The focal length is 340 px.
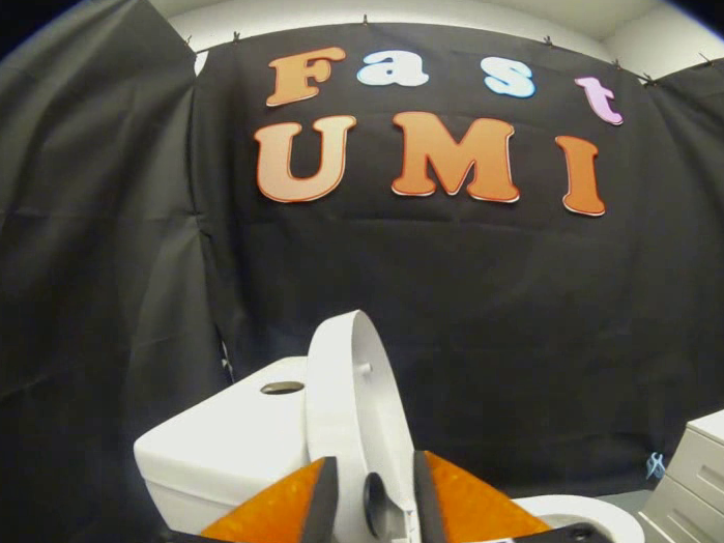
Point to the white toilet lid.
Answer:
(351, 383)

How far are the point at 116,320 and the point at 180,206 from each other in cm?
45.8

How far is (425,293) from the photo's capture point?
0.936 meters

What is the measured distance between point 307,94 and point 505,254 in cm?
86.9

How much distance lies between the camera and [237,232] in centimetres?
103.9

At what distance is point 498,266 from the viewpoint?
912 mm

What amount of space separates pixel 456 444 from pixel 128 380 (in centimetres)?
104.7

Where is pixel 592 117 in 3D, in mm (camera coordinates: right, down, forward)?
(796, -685, 888)

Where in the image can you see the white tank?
[211, 445]

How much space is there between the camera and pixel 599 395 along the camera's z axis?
849mm

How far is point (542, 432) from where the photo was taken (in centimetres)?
87.2

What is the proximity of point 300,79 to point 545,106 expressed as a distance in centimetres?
82.9

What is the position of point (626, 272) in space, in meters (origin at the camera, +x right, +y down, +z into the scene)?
(0.844, -0.039, 0.858)

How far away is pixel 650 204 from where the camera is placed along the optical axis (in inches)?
33.39

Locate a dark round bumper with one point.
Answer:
(376, 505)

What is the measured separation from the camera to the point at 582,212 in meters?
0.888

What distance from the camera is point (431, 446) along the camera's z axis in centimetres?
92.6

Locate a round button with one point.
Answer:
[283, 388]
